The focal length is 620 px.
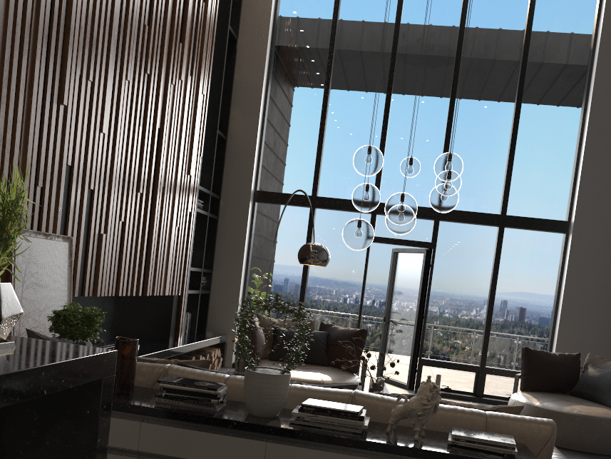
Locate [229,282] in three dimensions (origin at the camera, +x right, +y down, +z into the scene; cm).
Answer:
(-106, 74, 873)

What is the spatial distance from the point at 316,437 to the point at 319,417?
0.11 meters

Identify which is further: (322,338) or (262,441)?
(322,338)

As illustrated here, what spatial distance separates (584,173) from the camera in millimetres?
8173

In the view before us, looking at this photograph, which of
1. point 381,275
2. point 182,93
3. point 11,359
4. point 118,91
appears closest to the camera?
point 11,359

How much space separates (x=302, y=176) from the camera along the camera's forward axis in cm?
900

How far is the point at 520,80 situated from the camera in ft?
28.1

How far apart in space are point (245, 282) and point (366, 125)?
2748 mm

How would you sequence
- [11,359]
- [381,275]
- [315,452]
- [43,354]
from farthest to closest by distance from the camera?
[381,275] → [315,452] → [43,354] → [11,359]

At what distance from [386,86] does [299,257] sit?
381cm

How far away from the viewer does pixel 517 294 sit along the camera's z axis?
27.5 ft

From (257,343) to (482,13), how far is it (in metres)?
5.53

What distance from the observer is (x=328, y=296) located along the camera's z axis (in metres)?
8.78

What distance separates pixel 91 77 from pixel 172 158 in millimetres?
1751

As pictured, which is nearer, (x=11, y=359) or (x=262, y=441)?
(x=11, y=359)

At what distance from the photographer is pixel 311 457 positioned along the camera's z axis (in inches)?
101

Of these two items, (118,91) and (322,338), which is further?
(322,338)

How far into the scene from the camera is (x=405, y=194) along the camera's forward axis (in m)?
4.61

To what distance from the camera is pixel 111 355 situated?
1215 millimetres

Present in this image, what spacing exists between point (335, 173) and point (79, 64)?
4.73 metres

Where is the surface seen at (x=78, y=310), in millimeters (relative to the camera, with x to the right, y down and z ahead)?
(-1111, 392, 3023)

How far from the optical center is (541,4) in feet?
28.7

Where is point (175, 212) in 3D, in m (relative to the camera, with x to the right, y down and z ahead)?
(-1.38, -0.17, 6.69)
